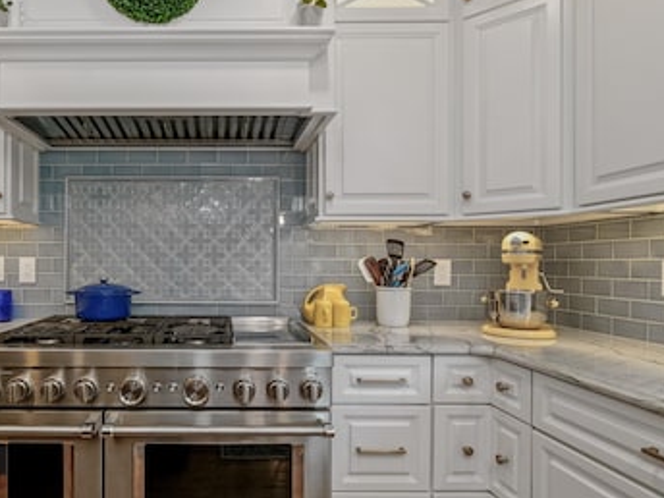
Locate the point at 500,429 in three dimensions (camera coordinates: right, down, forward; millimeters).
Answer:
(571, 640, 2077)

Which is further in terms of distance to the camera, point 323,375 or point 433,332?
point 433,332

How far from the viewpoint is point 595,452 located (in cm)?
161

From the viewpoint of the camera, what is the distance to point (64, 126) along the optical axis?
2.18 m

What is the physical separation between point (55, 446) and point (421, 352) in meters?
1.33

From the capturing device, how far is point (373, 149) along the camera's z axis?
2429 mm

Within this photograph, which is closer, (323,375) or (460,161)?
(323,375)

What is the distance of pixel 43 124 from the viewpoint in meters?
2.15

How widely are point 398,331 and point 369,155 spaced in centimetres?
75

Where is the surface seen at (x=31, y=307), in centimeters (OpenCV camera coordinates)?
(-145, 29, 243)

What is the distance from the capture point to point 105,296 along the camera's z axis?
2.23 meters

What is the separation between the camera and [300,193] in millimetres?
2689

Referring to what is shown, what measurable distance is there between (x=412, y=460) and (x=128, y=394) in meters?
1.05

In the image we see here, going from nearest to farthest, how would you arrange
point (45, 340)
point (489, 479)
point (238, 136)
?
point (45, 340) < point (489, 479) < point (238, 136)

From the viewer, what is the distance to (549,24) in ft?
7.42

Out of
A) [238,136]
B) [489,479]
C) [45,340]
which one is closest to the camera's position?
[45,340]

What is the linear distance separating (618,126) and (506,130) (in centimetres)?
44

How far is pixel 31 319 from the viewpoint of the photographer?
2382 millimetres

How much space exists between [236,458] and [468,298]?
4.79 ft

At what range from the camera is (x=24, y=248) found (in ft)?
8.00

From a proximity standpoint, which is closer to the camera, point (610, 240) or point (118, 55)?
point (118, 55)

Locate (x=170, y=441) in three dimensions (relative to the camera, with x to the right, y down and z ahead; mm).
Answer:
(-549, 655, 1783)

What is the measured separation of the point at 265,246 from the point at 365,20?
108 centimetres
